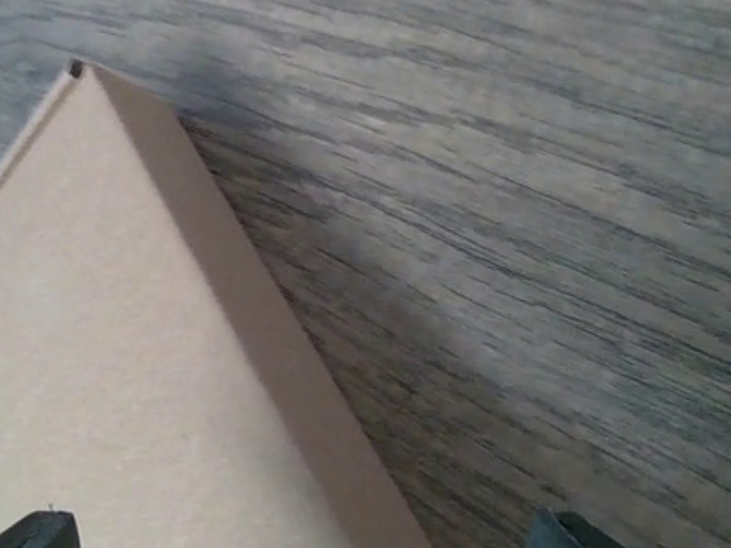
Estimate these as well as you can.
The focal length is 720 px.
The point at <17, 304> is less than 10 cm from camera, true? No
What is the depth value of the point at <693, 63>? The point at <693, 63> sits about 12.6 cm away.
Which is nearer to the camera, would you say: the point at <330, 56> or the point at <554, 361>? Going with the point at <554, 361>.
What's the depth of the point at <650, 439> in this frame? Roughly 11.9 cm from the viewpoint.
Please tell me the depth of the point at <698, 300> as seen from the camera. The point at <698, 300> sits about 11.9 cm away.
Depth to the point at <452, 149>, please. I'd say 14.6 cm.
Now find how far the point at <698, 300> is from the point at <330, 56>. Close to 9.3 cm.
